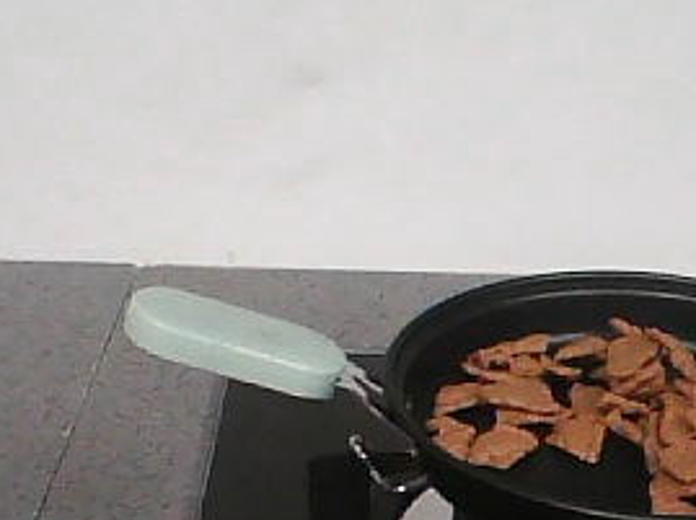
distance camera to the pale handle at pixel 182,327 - 36 cm
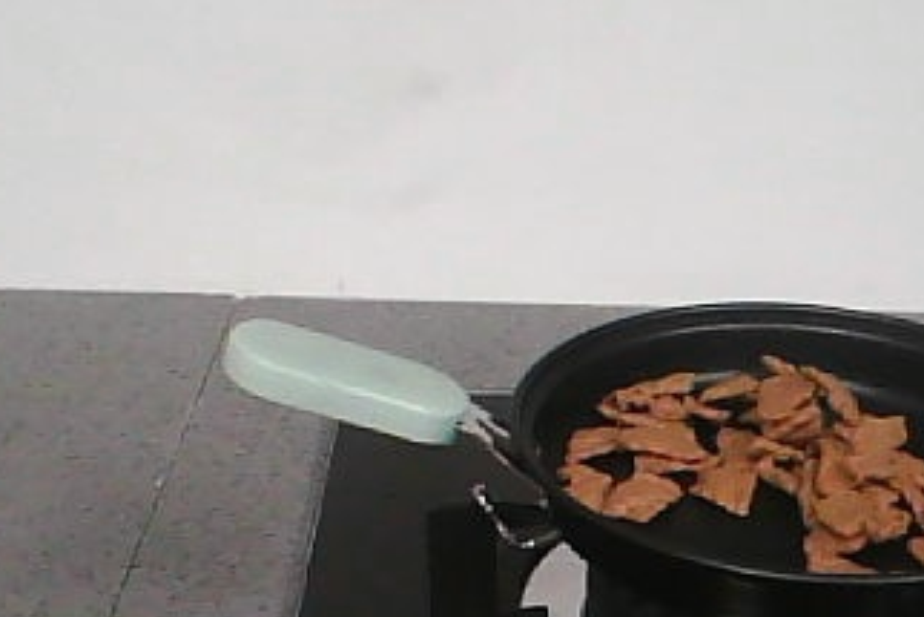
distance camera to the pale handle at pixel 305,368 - 36 cm
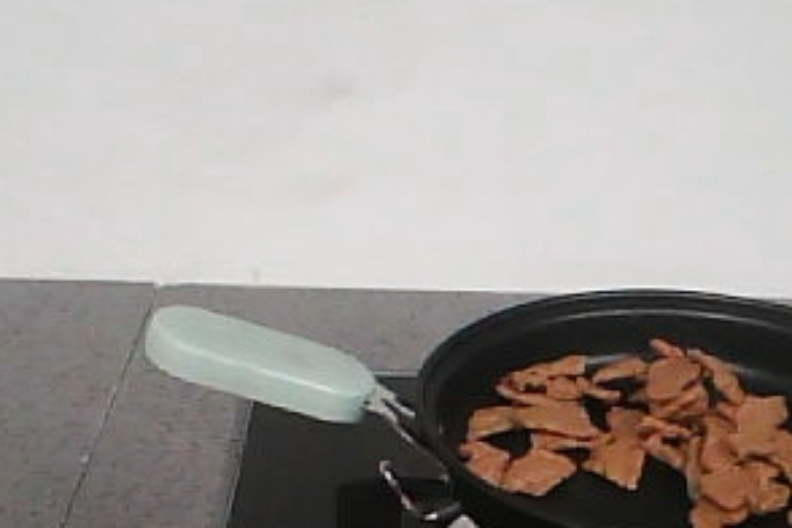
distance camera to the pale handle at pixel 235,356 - 36 cm
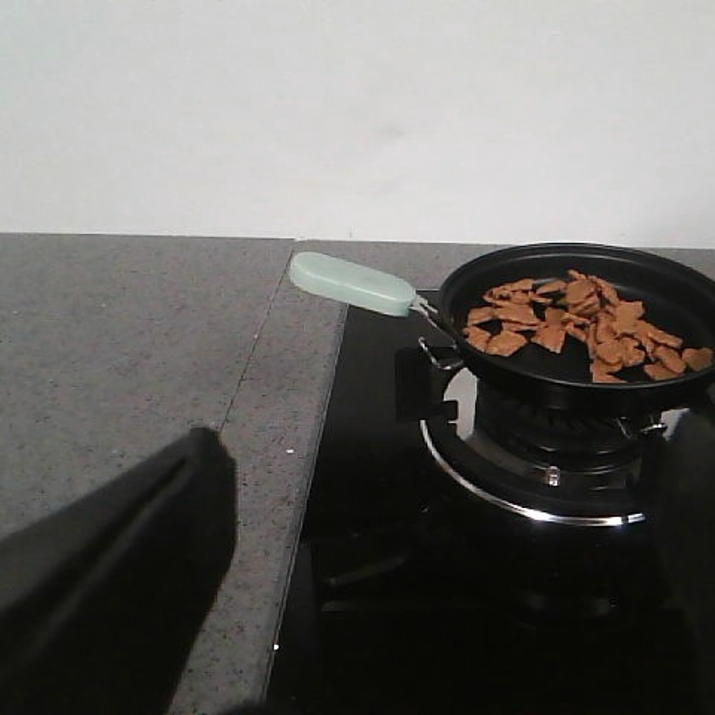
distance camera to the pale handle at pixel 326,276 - 36 cm
